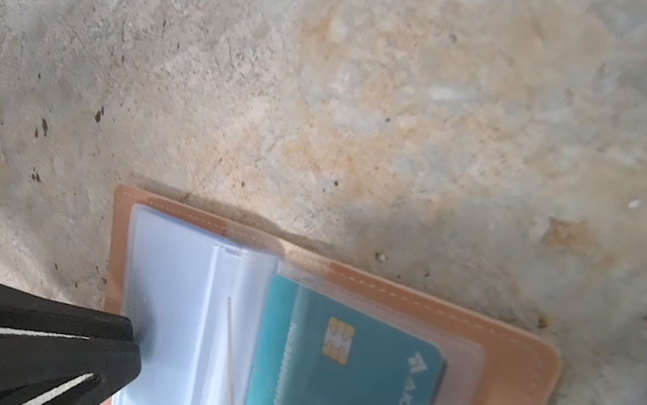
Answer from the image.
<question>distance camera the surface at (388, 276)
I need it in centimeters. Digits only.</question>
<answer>13.1</answer>
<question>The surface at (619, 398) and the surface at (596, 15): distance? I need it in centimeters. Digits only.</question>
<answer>7.8</answer>
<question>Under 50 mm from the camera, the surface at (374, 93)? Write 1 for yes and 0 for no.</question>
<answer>0</answer>
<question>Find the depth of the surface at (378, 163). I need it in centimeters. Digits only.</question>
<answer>13.3</answer>
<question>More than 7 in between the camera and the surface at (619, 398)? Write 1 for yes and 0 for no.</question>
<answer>0</answer>
